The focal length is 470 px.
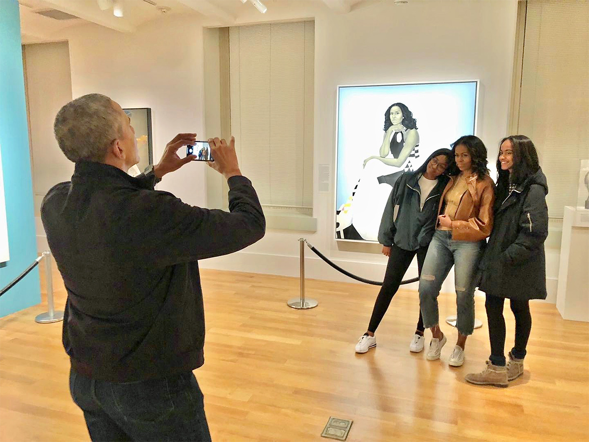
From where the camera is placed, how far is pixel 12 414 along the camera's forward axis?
2965mm

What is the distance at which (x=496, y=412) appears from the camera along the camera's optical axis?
2910 millimetres

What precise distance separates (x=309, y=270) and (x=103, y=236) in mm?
4889

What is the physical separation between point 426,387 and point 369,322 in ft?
2.94

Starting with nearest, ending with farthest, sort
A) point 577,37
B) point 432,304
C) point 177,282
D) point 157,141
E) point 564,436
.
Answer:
point 177,282 → point 564,436 → point 432,304 → point 577,37 → point 157,141

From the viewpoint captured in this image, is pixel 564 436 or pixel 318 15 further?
pixel 318 15

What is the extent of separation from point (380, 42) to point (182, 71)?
268 centimetres

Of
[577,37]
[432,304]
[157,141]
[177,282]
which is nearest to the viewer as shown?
[177,282]

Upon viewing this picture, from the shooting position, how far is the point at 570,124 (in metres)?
5.05

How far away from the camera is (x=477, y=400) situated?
120 inches

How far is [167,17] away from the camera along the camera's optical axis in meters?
6.32

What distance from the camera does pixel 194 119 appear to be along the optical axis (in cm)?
637

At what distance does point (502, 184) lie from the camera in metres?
3.24

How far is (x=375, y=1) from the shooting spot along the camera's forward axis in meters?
5.34

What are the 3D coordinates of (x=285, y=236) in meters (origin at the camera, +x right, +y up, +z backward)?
(-0.12, -0.21, -6.22)

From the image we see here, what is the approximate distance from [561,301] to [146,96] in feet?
18.7

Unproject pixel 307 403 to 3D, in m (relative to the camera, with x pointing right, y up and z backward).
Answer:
(0.09, -1.19, -3.03)

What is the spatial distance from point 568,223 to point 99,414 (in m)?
4.61

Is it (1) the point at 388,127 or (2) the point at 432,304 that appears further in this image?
(1) the point at 388,127

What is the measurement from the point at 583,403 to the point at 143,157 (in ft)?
19.1

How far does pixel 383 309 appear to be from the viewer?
12.4ft

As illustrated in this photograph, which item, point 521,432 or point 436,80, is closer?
point 521,432

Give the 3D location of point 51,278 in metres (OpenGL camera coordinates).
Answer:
(-2.40, -0.57, -4.61)
